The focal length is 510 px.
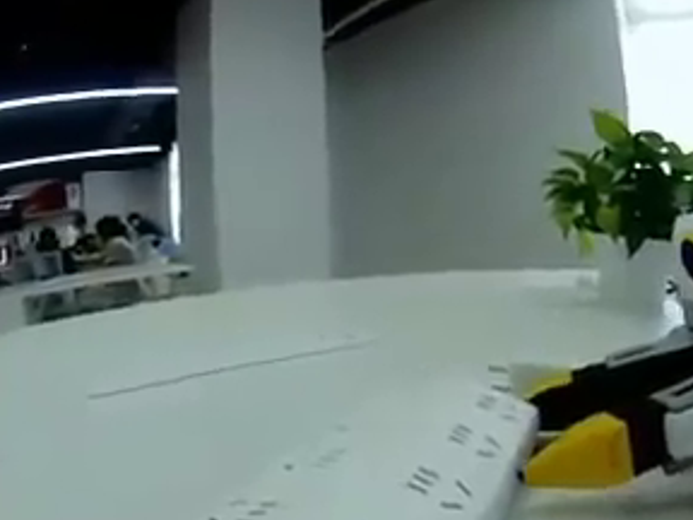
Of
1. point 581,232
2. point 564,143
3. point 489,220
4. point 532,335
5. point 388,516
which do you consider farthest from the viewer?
point 489,220

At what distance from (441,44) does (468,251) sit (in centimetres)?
139.5

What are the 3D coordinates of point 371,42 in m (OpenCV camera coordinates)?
(0.205, -1.701, 3.672)

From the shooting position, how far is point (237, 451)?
10.42 inches

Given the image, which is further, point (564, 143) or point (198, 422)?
point (564, 143)

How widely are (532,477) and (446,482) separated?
2.83 inches

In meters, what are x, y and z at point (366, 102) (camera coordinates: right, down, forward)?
(0.162, -1.217, 3.765)

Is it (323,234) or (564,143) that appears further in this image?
(323,234)

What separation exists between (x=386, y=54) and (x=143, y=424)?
366.5 centimetres

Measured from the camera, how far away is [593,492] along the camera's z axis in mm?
201

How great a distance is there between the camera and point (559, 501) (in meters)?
0.20

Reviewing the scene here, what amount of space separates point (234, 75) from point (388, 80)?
1242 millimetres

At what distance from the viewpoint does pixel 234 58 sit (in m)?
2.74

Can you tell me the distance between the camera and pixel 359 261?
153.96 inches

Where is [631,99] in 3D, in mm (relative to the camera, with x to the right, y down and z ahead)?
(1367, -883, 2152)

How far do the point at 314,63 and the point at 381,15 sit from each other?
0.95 m

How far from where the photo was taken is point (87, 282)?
7.770 feet

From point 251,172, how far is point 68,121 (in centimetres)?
331.2

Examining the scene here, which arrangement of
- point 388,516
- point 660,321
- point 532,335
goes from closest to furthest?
point 388,516
point 532,335
point 660,321

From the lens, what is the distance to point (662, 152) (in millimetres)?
831

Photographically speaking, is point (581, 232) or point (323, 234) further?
point (323, 234)

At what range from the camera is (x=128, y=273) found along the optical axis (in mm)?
2562

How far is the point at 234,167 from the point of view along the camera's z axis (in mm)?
2746
